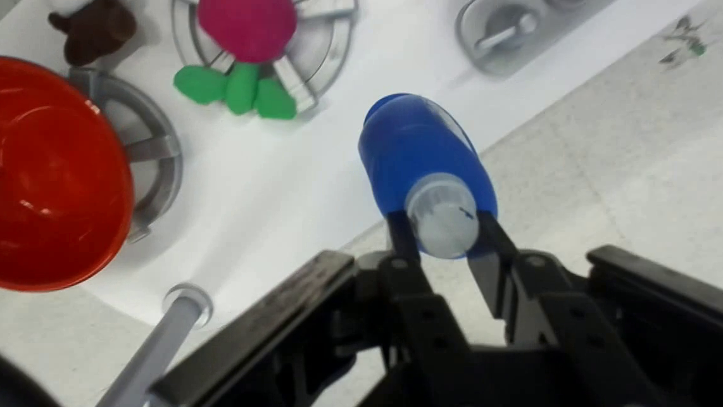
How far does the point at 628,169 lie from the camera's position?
0.777m

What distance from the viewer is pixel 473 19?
32.6cm

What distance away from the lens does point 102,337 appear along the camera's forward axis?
1.003 m

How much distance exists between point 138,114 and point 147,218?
8.4 cm

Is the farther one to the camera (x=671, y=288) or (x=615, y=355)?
(x=671, y=288)

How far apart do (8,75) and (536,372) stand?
0.357 metres

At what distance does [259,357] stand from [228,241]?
0.321m

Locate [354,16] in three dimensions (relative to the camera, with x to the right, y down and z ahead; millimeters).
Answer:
(-5, -138, 340)

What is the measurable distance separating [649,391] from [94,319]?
112.2cm

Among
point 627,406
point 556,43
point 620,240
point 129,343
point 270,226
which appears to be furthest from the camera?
point 129,343

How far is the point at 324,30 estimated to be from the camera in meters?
0.341

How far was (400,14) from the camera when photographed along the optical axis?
338 mm

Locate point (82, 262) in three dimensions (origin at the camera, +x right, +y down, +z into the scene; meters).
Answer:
(-0.205, 0.043, 0.343)

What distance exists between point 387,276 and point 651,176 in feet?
2.673

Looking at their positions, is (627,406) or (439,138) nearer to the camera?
(627,406)

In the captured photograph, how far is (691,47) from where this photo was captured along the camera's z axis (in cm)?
72.2

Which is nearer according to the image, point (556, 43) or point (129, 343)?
point (556, 43)

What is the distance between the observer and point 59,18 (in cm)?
32.4

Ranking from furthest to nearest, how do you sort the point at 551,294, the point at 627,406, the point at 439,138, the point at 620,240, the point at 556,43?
the point at 620,240
the point at 556,43
the point at 439,138
the point at 551,294
the point at 627,406

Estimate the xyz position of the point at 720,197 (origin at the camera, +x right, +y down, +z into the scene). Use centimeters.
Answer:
(60.6, -1.0, 78.3)

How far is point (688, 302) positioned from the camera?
0.108m

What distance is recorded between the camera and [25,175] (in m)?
0.362

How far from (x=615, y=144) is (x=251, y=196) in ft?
2.121
